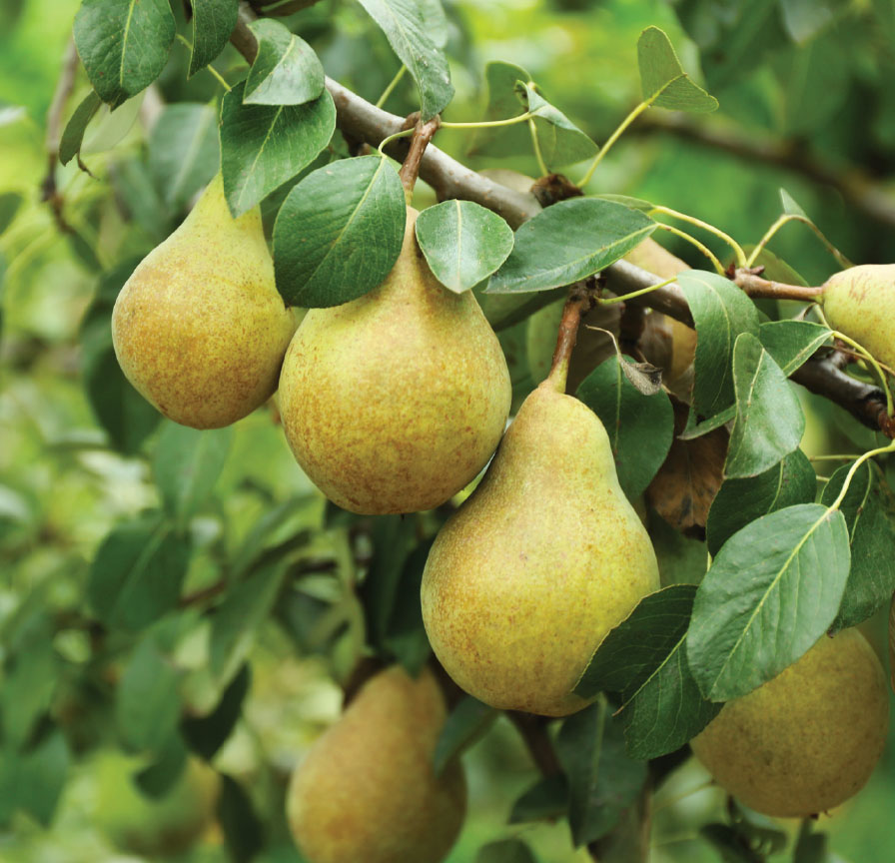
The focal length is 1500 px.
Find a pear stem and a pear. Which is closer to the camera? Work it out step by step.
Pear stem: pixel (567, 336), depth ≈ 45.5 cm
Pear: pixel (535, 561), depth ≈ 41.3 cm
Compare the depths: 41.3 < 45.5
Closer: pear
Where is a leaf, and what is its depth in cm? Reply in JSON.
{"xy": [767, 599], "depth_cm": 40.2}
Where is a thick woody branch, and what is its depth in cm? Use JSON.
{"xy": [525, 208], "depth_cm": 49.1}
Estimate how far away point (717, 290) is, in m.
0.430
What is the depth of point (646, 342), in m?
0.524
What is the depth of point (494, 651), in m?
0.412
